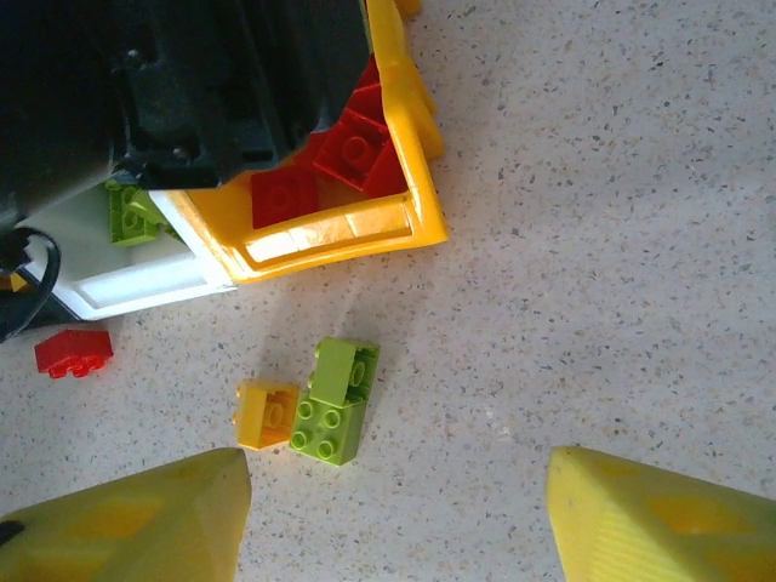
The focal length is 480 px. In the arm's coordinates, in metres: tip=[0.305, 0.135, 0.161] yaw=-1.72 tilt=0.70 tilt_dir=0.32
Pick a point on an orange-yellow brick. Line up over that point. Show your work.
Orange-yellow brick: pixel (264, 412)
Going straight down, the gripper lands at: (505, 410)
Offset right in the image ≈ -0.119 m
Offset up in the image ≈ -0.002 m
Image right, in the arm's axes = (cos(yaw), sin(yaw)) = (cos(-1.72), sin(-1.72)) = (-0.149, -0.989)
Image up, in the arm's axes = (-sin(yaw), cos(yaw)) = (0.989, -0.149)
Move = offset right · image right + offset up · image up = -0.119 · (-0.149, -0.989) + (-0.002) · (0.989, -0.149) = (0.016, 0.118) m
Target = tip + move = (0.305, 0.135) + (0.016, 0.118) = (0.321, 0.253) m
Distance to move = √(0.016² + 0.118²) = 0.119 m
Already lined up (within 0.02 m)? 0.119 ≥ 0.02, so no
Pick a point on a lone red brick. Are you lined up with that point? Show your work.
Lone red brick: pixel (73, 352)
Going straight down, the gripper lands at: (505, 410)
Offset right in the image ≈ -0.268 m
Offset up in the image ≈ 0.032 m
Image right, in the arm's axes = (cos(yaw), sin(yaw)) = (cos(-1.72), sin(-1.72)) = (-0.149, -0.989)
Image up, in the arm's axes = (-sin(yaw), cos(yaw)) = (0.989, -0.149)
Move = offset right · image right + offset up · image up = -0.268 · (-0.149, -0.989) + 0.032 · (0.989, -0.149) = (0.072, 0.260) m
Target = tip + move = (0.305, 0.135) + (0.072, 0.260) = (0.377, 0.395) m
Distance to move = √(0.072² + 0.260²) = 0.270 m
Lined up (within 0.02 m)? 0.270 ≥ 0.02, so no
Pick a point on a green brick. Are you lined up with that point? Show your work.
Green brick: pixel (135, 205)
Going straight down, the gripper lands at: (505, 410)
Offset right in the image ≈ -0.227 m
Offset up in the image ≈ 0.127 m
Image right, in the arm's axes = (cos(yaw), sin(yaw)) = (cos(-1.72), sin(-1.72)) = (-0.149, -0.989)
Image up, in the arm's axes = (-sin(yaw), cos(yaw)) = (0.989, -0.149)
Move = offset right · image right + offset up · image up = -0.227 · (-0.149, -0.989) + 0.127 · (0.989, -0.149) = (0.159, 0.206) m
Target = tip + move = (0.305, 0.135) + (0.159, 0.206) = (0.464, 0.341) m
Distance to move = √(0.159² + 0.206²) = 0.260 m
Lined up (within 0.02 m)? 0.260 ≥ 0.02, so no
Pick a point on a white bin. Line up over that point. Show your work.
White bin: pixel (146, 279)
Going straight down, the gripper lands at: (505, 410)
Offset right in the image ≈ -0.194 m
Offset up in the image ≈ 0.072 m
Image right, in the arm's axes = (cos(yaw), sin(yaw)) = (cos(-1.72), sin(-1.72)) = (-0.149, -0.989)
Image up, in the arm's axes = (-sin(yaw), cos(yaw)) = (0.989, -0.149)
Move = offset right · image right + offset up · image up = -0.194 · (-0.149, -0.989) + 0.072 · (0.989, -0.149) = (0.100, 0.181) m
Target = tip + move = (0.305, 0.135) + (0.100, 0.181) = (0.405, 0.316) m
Distance to move = √(0.100² + 0.181²) = 0.207 m
Already lined up (within 0.02 m)? 0.207 ≥ 0.02, so no
